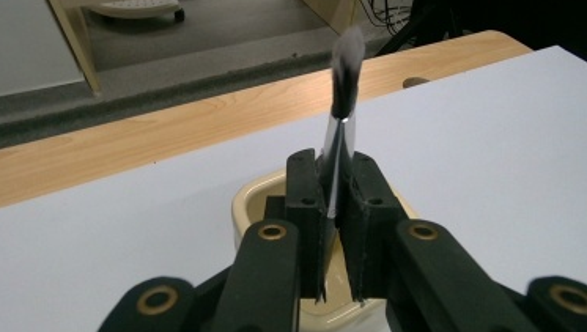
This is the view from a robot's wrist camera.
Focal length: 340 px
Next, the distance between pixel column 258, row 170 and pixel column 398, row 186.
1. 0.04 meters 2. 0.07 meters 3. 0.13 meters 4. 0.02 meters
3

Checking: how far is pixel column 132, row 46 from my camera right now?
1. 2.69 meters 2. 1.50 meters
2

Distance from camera: which is greater, pixel column 206, row 55 or pixel column 460, row 49?
1. pixel column 206, row 55 2. pixel column 460, row 49
1

Pixel column 213, row 95 vs pixel column 398, row 186, which is nearer the lens?
1. pixel column 213, row 95 2. pixel column 398, row 186
2

how far away is pixel column 258, row 170 from the camera in this shot
1. 0.32 meters 2. 0.75 meters 3. 1.15 meters 4. 0.49 meters
1

what is distance of pixel column 24, row 95 to the camera
1. 2.07 meters 2. 1.25 meters
2

Taking depth into account, what's the distance between pixel column 460, row 49 and pixel column 213, row 95?
1. 1.53 meters 2. 0.98 meters
2

